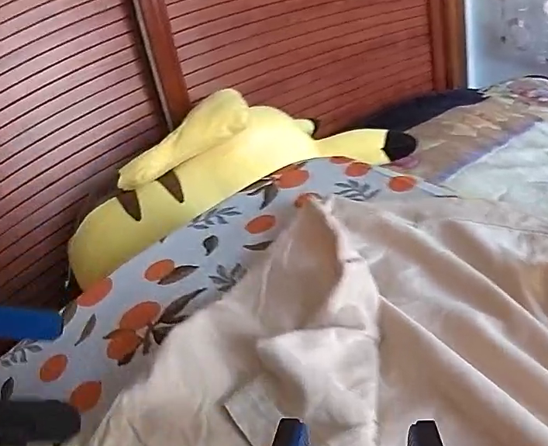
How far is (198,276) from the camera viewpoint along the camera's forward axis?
0.39 m

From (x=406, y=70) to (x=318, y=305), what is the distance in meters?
1.19

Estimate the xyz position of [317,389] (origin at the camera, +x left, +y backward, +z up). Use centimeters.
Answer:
(-2.3, -26.0, -9.4)

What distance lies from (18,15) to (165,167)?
412 millimetres

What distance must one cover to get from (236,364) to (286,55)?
926mm

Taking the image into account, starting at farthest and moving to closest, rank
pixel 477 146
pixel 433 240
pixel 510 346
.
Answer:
pixel 477 146, pixel 433 240, pixel 510 346

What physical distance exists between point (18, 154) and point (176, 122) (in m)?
0.33

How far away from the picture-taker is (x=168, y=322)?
0.35 m

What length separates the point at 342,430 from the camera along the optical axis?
0.24 m

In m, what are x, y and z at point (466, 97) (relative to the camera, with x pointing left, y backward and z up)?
(-0.502, -1.207, 0.359)

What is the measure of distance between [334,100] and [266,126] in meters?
0.39

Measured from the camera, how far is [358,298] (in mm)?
311

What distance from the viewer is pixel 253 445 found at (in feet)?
0.79

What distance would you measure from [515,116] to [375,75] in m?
0.39

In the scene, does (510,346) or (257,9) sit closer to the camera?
(510,346)

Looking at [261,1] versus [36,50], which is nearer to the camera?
[36,50]

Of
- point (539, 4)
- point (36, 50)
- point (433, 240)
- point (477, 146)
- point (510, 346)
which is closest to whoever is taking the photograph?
point (510, 346)

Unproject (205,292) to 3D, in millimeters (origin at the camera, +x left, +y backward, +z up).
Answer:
(54, -372, -52)

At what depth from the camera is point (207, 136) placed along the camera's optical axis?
0.82m

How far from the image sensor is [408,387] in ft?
0.82

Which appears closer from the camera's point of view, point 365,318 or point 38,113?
point 365,318

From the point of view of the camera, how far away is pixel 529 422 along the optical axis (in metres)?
0.20

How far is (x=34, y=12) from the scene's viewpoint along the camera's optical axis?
0.74 meters
